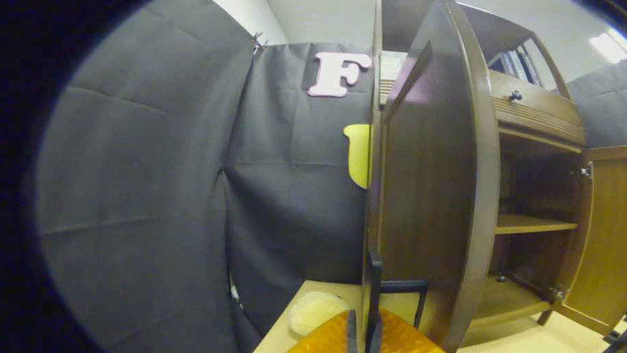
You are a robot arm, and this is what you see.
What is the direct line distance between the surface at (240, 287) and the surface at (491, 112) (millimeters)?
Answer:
Somewhere around 1013 mm.
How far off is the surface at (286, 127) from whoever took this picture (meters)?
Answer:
0.849 m or so.
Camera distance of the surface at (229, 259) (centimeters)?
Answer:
Close to 82.6 cm.
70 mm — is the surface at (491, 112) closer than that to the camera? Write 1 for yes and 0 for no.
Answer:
0
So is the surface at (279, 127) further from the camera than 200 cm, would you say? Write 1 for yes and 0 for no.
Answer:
0
